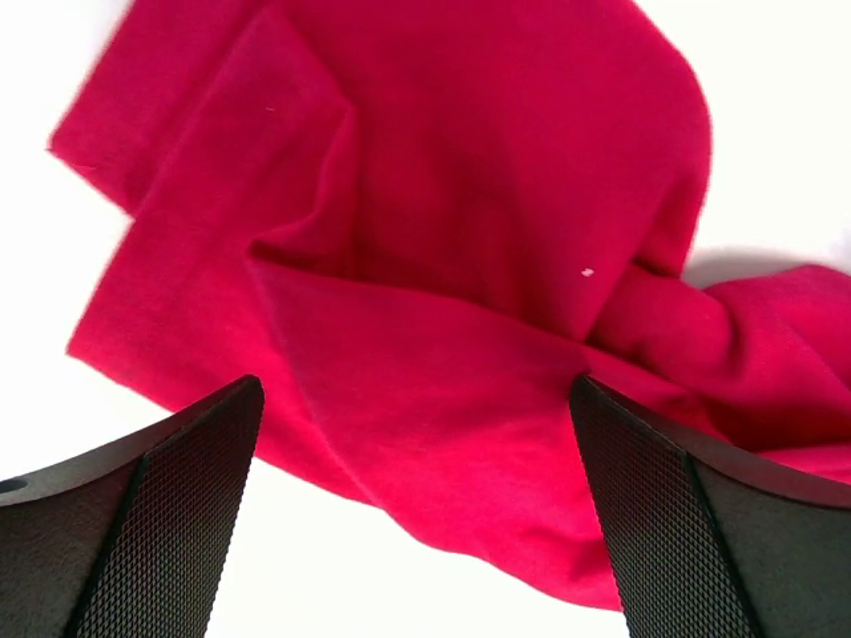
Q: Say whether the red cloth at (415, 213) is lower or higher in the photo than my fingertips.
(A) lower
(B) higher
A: B
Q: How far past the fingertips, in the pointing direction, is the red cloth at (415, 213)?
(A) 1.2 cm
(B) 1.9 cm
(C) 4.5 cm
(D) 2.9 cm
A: D
